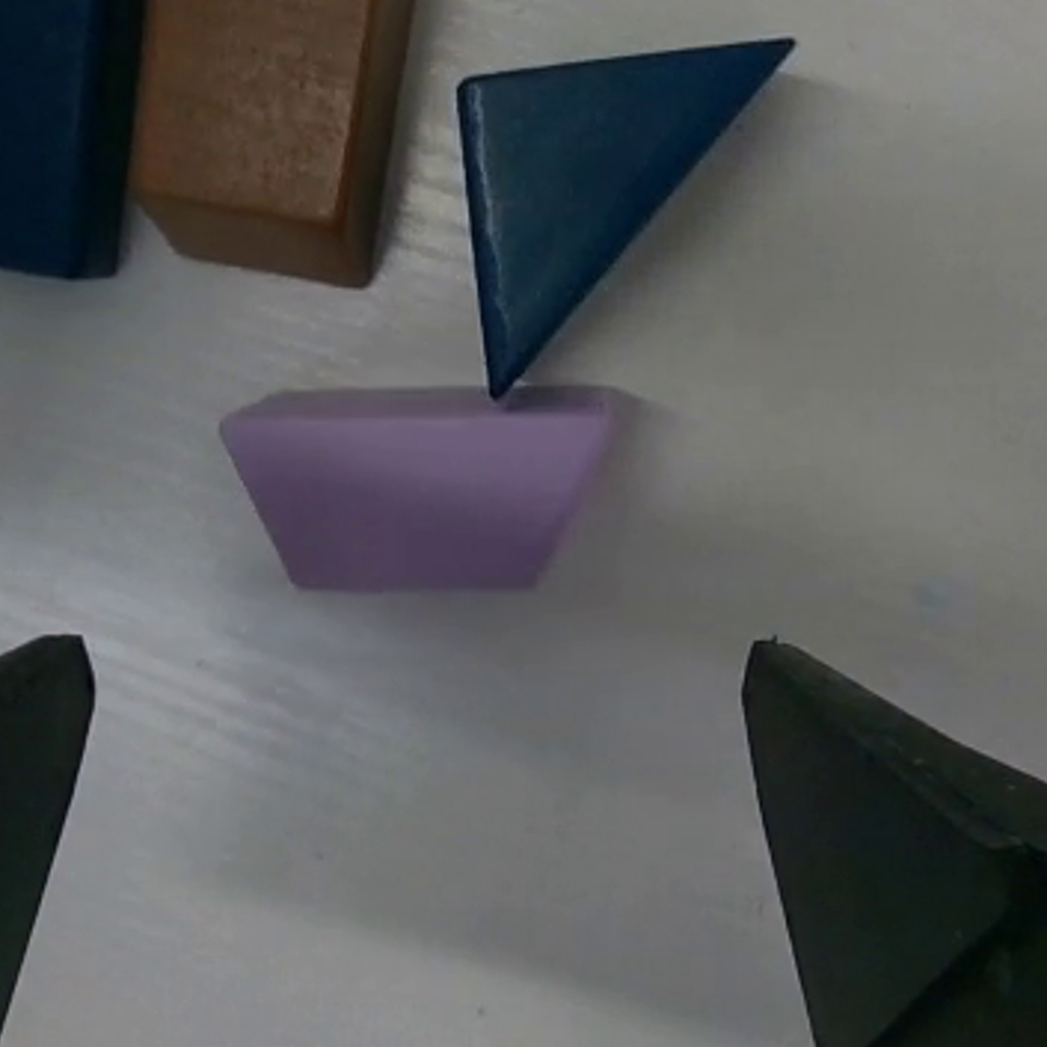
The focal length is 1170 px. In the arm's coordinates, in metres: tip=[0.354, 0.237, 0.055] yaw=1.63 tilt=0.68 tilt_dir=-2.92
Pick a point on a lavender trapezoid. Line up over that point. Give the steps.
Lavender trapezoid: at (419, 487)
Spot straight below the gripper: (454, 588)
Offset right in the image ≈ -0.001 m
Offset up in the image ≈ 0.022 m
Image right, in the arm's axes = (cos(yaw), sin(yaw)) = (cos(1.63), sin(1.63)) = (-0.059, 0.998)
Image up, in the arm's axes = (-sin(yaw), cos(yaw)) = (-0.998, -0.059)
Move = offset right × image right + offset up × image up = -0.001 × (-0.059, 0.998) + 0.022 × (-0.998, -0.059) = (-0.022, -0.002) m
New position = tip + move = (0.354, 0.237) + (-0.022, -0.002) = (0.332, 0.235) m
Distance to move = √((-0.022)² + (-0.002)²) = 0.022 m
Already lined up (within 0.02 m)? 0.022 ≥ 0.02, so no
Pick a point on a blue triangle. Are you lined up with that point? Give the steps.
Blue triangle: at (591, 158)
Spot straight below the gripper: (454, 588)
Offset right in the image ≈ 0.022 m
Offset up in the image ≈ 0.064 m
Image right, in the arm's axes = (cos(yaw), sin(yaw)) = (cos(1.63), sin(1.63)) = (-0.059, 0.998)
Image up, in the arm's axes = (-sin(yaw), cos(yaw)) = (-0.998, -0.059)
Move = offset right × image right + offset up × image up = 0.022 × (-0.059, 0.998) + 0.064 × (-0.998, -0.059) = (-0.065, 0.018) m
New position = tip + move = (0.354, 0.237) + (-0.065, 0.018) = (0.289, 0.255) m
Distance to move = √((-0.065)² + 0.018²) = 0.067 m
Lined up (within 0.02 m)? 0.067 ≥ 0.02, so no
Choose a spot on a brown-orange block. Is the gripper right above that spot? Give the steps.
Brown-orange block: at (262, 84)
Spot straight below the gripper: (454, 588)
Offset right in the image ≈ -0.021 m
Offset up in the image ≈ 0.073 m
Image right, in the arm's axes = (cos(yaw), sin(yaw)) = (cos(1.63), sin(1.63)) = (-0.059, 0.998)
Image up, in the arm's axes = (-sin(yaw), cos(yaw)) = (-0.998, -0.059)
Move = offset right × image right + offset up × image up = -0.021 × (-0.059, 0.998) + 0.073 × (-0.998, -0.059) = (-0.072, -0.025) m
New position = tip + move = (0.354, 0.237) + (-0.072, -0.025) = (0.282, 0.212) m
Distance to move = √((-0.072)² + (-0.025)²) = 0.076 m
Lined up (within 0.02 m)? 0.076 ≥ 0.02, so no
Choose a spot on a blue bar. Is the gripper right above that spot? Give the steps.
Blue bar: at (16, 40)
Spot straight below the gripper: (454, 588)
Offset right in the image ≈ -0.058 m
Offset up in the image ≈ 0.082 m
Image right, in the arm's axes = (cos(yaw), sin(yaw)) = (cos(1.63), sin(1.63)) = (-0.059, 0.998)
Image up, in the arm's axes = (-sin(yaw), cos(yaw)) = (-0.998, -0.059)
Move = offset right × image right + offset up × image up = -0.058 × (-0.059, 0.998) + 0.082 × (-0.998, -0.059) = (-0.078, -0.063) m
New position = tip + move = (0.354, 0.237) + (-0.078, -0.063) = (0.276, 0.174) m
Distance to move = √((-0.078)² + (-0.063)²) = 0.100 m
Lined up (within 0.02 m)? 0.100 ≥ 0.02, so no
